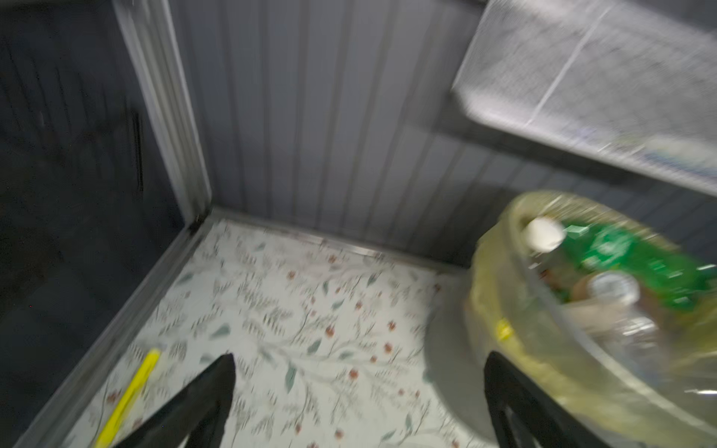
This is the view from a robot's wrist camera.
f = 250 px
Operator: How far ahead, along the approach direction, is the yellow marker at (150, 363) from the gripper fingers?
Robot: ~16.3 cm
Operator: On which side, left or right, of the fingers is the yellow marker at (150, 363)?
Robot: Left
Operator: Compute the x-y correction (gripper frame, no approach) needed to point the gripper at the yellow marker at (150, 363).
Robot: Left: 28.4 cm / down: 22.6 cm
